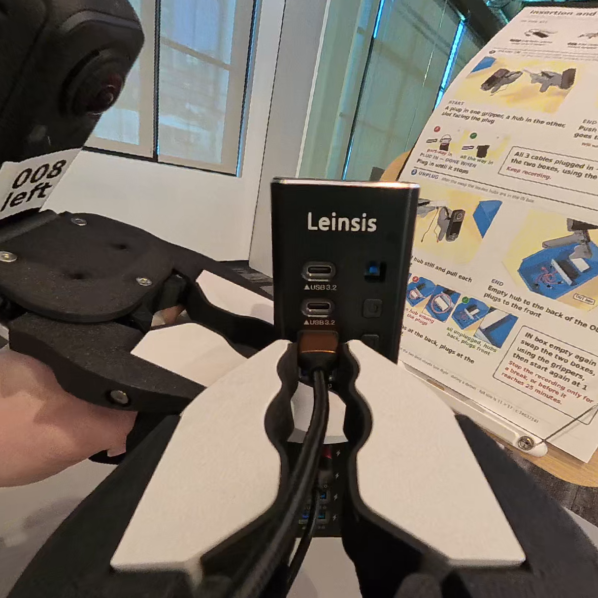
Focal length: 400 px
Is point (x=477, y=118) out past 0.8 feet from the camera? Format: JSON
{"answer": true}
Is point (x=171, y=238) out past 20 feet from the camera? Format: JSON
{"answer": false}
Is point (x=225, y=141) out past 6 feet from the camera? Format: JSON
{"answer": true}
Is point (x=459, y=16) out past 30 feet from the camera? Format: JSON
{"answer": false}
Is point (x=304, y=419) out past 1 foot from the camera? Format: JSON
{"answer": false}
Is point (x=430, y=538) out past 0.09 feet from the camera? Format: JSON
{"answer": true}
